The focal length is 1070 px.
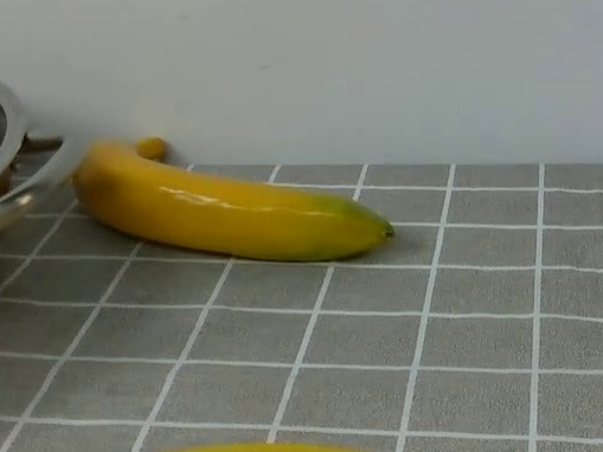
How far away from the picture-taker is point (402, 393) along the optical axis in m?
0.40

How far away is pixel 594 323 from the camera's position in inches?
16.83

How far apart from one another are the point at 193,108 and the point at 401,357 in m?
0.23

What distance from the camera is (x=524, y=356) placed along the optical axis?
1.358 feet

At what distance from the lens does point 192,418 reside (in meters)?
0.41

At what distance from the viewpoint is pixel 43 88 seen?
1.995ft

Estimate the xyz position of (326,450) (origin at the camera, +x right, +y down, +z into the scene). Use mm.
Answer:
(8, 76, 364)

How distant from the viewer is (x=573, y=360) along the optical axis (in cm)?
40.8

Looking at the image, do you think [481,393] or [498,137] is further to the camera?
[498,137]

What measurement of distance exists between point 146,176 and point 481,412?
0.21m

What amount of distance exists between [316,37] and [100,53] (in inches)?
4.57

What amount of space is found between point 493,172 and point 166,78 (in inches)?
7.09

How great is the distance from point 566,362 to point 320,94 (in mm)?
230

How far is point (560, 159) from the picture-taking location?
1.864ft

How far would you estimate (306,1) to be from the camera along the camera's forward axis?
553mm

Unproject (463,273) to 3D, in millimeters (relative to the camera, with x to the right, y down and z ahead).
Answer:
(72, 21, 474)

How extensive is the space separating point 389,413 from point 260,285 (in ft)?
0.37

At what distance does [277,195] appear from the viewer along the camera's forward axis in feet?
1.60

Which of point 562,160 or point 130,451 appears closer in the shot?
point 130,451

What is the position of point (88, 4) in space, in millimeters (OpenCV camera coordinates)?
(-107, -112, 578)
